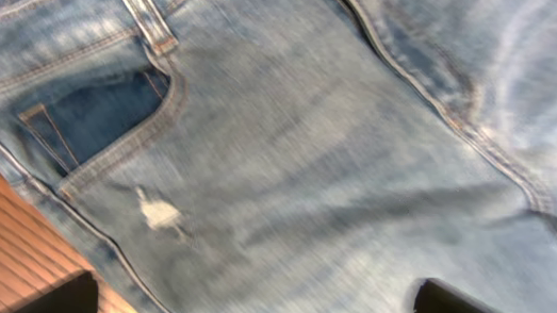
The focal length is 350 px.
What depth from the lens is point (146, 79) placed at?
0.636ft

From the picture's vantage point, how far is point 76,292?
3.06 inches

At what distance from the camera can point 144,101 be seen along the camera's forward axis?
194 millimetres

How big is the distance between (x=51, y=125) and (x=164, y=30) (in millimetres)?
82

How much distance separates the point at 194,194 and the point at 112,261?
0.198 ft

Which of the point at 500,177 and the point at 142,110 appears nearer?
the point at 142,110

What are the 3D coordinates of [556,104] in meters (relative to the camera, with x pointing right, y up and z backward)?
(0.187, 0.035, -0.243)

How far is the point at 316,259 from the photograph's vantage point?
213 millimetres

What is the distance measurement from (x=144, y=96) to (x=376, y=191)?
0.151 metres

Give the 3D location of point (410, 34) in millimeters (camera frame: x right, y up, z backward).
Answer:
(82, 76, -223)

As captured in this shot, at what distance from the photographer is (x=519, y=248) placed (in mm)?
239

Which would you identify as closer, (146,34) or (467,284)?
(146,34)

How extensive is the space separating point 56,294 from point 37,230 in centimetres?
14.1

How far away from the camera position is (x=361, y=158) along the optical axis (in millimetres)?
217

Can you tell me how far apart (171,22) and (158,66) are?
0.086 feet

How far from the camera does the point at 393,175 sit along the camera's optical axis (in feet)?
0.726

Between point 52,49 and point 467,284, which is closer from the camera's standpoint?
point 52,49

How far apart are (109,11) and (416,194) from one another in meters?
0.214

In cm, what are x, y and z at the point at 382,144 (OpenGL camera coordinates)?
(6.5, 0.7, -22.0)

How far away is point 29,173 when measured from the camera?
182 mm

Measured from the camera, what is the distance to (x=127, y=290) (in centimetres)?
19.2
